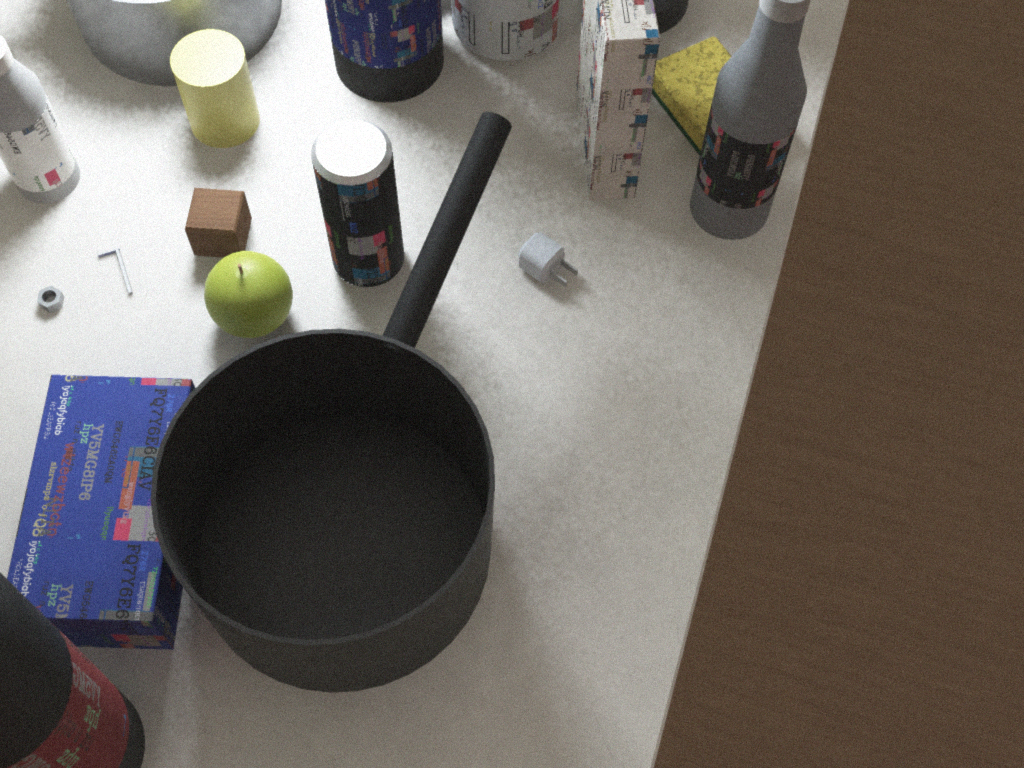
**Tell me the distance from the viewpoint to the hex key @ (121, 266). In mm, please. Just the number.**
963

**How far into the scene is the can @ (359, 201), counting from the camera, in mm? Just the number.**
861

**how far away is the can @ (359, 201) from the point at (328, 189)
In mm, please. Just the number.**
21

**For the point at (261, 16) and the point at (317, 376), whose distance to the camera is larger?**
point at (261, 16)

**How far is the box @ (615, 92) from where the picture was taken, in mm? Just the number.**
887

**Work out how far the box @ (615, 92) is from the hex key @ (121, 266). In mm, please. Just the number.**
380

**For the point at (497, 180) and the point at (346, 350), whose distance to the camera is larger?**
point at (497, 180)

